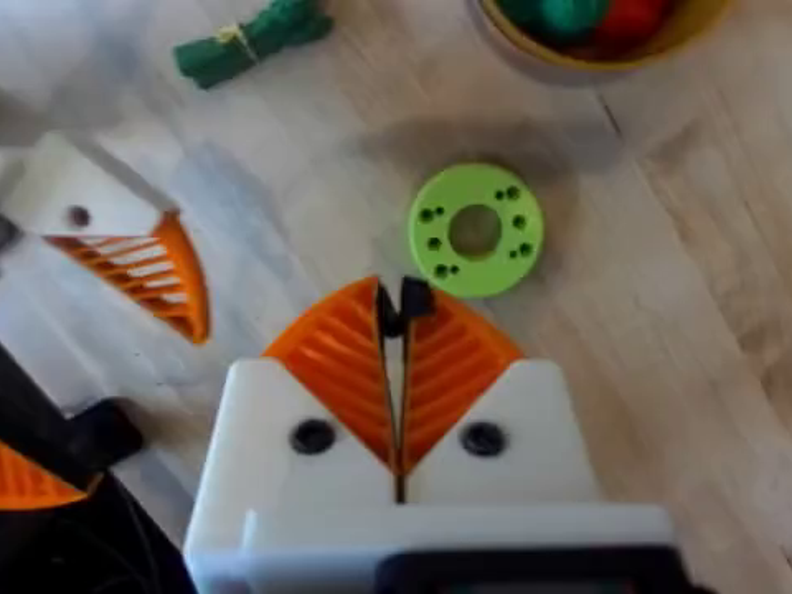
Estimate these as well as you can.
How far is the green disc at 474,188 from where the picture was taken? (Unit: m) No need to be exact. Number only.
0.40

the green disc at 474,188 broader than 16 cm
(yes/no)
No.

